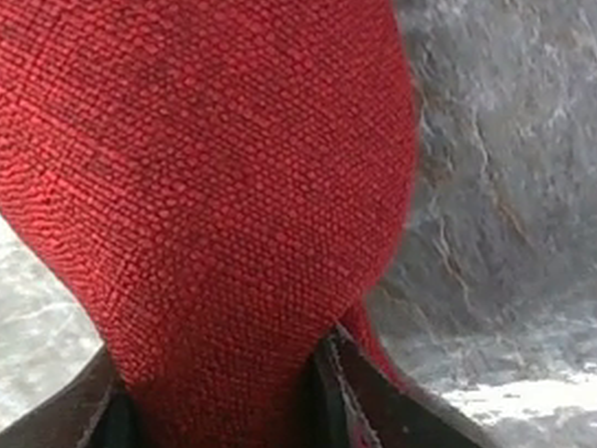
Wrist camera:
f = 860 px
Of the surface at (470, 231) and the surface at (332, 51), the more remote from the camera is the surface at (470, 231).
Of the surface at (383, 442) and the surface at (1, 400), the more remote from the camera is the surface at (1, 400).
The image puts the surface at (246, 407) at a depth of 11.1 cm.
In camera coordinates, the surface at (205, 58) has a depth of 9.4 cm.
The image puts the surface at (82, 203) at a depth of 9.6 cm.
